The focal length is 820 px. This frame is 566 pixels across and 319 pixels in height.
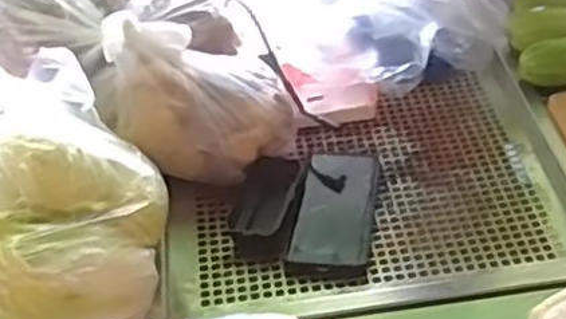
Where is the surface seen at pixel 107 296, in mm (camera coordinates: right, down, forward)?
(-135, 107, 643)

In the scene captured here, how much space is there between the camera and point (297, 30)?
0.975m

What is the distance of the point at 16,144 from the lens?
65.1 cm

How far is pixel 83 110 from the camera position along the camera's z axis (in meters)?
0.707

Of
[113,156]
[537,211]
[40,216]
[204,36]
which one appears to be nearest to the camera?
[40,216]

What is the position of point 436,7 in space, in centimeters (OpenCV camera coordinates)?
(16.1, -15.8, 86.7)

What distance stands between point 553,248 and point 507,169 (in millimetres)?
118

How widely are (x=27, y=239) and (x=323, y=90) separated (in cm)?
38.8

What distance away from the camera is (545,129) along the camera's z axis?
86.0cm

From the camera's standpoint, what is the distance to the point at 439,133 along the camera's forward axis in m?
0.905

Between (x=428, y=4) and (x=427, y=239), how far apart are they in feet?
0.819

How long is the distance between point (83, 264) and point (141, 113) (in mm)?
206

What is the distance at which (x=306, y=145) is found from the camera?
89.7 centimetres

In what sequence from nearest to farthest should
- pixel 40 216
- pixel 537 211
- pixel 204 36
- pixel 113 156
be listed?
pixel 40 216
pixel 113 156
pixel 537 211
pixel 204 36

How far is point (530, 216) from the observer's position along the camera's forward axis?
0.792m

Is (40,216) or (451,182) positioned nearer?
(40,216)

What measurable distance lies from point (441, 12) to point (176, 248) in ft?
1.210

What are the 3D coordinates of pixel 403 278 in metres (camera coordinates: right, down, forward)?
(0.110, 0.108, 0.740)

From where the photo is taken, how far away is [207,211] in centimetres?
82.3

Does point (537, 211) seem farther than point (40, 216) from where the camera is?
Yes

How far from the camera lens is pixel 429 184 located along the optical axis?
0.841 m

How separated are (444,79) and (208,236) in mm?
358
